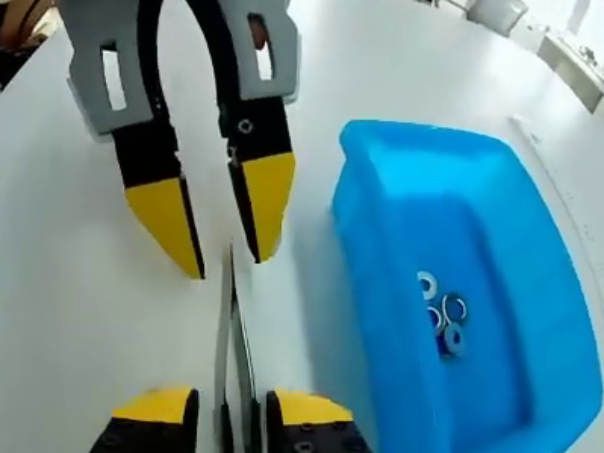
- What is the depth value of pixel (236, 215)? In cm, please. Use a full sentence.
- Measured from the camera, pixel (236, 215) is 16.4 cm away.
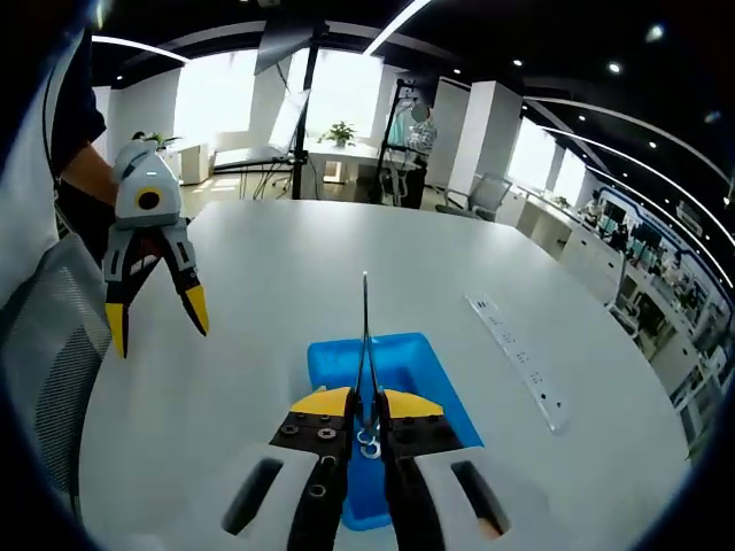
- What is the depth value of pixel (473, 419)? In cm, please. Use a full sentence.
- Measured from the camera, pixel (473, 419) is 21.9 cm away.
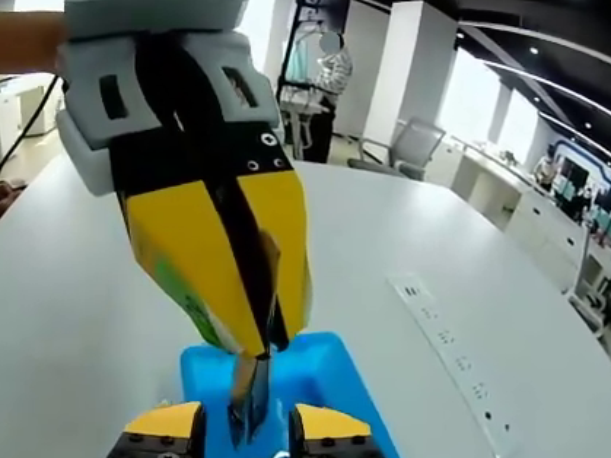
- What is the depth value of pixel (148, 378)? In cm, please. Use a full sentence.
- Measured from the camera, pixel (148, 378) is 20.0 cm away.
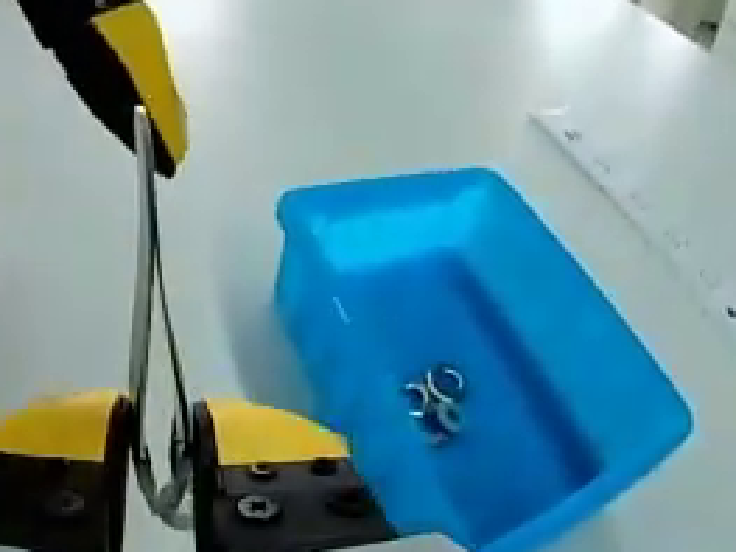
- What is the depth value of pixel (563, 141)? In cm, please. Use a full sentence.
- Measured from the camera, pixel (563, 141) is 45.5 cm away.
